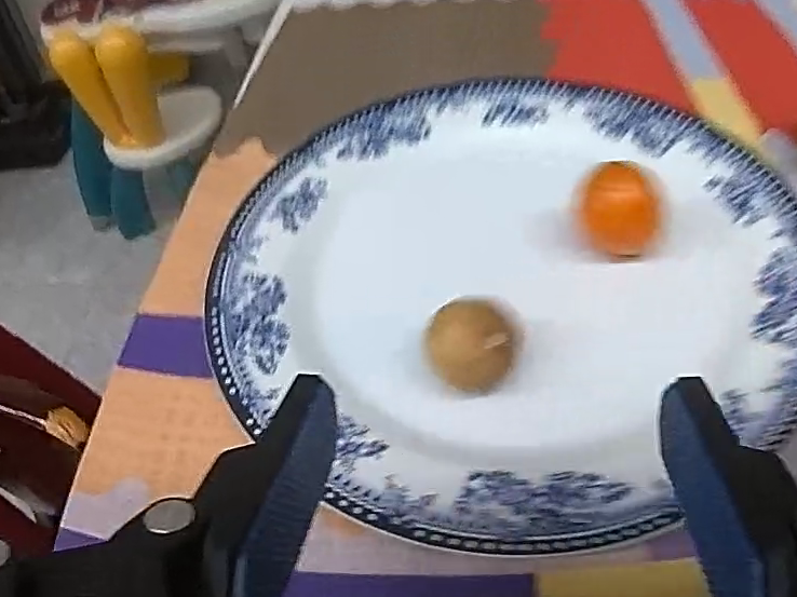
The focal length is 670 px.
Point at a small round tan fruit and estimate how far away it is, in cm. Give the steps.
Pixel: (472, 336)
Edge pixels: (432, 317), (510, 369)
Apparent span = √((510 - 432)² + (369 - 317)²) = 94 px
True span ≈ 2.8 cm
Depth = focal length · true span / apparent span = 670 · 2.8 / 94 = 20.0 cm
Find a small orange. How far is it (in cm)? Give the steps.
Pixel: (616, 200)
Edge pixels: (619, 161), (619, 257)
Apparent span = 257 - 161 = 96 px
True span ≈ 3.4 cm
Depth = focal length · true span / apparent span = 670 · 3.4 / 96 = 23.7 cm
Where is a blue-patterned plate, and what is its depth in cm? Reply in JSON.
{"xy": [424, 200], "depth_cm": 26.5}
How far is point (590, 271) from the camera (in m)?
0.234
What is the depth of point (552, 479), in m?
0.168
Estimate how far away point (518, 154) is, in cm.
28.6
